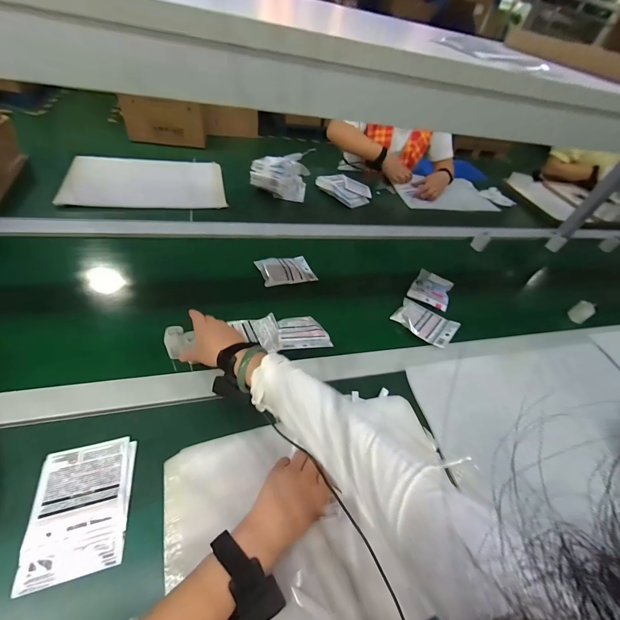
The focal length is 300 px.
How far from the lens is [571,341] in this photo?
2.491 ft

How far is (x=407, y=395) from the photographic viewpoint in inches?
21.23

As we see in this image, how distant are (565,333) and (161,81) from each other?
39.96 inches

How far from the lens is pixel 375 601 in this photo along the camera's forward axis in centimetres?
34.1

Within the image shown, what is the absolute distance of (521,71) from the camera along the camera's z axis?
0.28 m

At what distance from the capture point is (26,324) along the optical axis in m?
0.60

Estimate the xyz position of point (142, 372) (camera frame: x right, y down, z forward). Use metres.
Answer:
(-0.421, 0.157, 0.750)

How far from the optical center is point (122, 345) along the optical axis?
0.73m

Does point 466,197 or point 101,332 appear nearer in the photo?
point 101,332

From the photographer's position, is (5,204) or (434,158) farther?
(434,158)

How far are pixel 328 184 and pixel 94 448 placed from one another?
92.4 cm

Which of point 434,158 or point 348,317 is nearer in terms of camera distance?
point 348,317

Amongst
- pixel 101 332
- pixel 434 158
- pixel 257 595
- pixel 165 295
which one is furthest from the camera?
pixel 434 158

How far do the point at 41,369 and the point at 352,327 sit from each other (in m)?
0.65

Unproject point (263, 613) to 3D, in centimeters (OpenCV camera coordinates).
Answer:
(-5.0, 32.6, 32.0)

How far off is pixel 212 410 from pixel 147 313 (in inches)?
13.81

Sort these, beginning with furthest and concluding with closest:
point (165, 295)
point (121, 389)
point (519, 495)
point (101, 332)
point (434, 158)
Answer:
1. point (434, 158)
2. point (165, 295)
3. point (101, 332)
4. point (519, 495)
5. point (121, 389)

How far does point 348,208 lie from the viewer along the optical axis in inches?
38.58

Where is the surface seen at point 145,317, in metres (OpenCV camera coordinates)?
(-0.424, 0.018, 0.770)

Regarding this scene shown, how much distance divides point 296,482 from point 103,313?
24.39 inches

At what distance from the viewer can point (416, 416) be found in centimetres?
51.8

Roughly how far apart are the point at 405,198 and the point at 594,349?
0.72 m

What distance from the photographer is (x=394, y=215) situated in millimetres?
1248
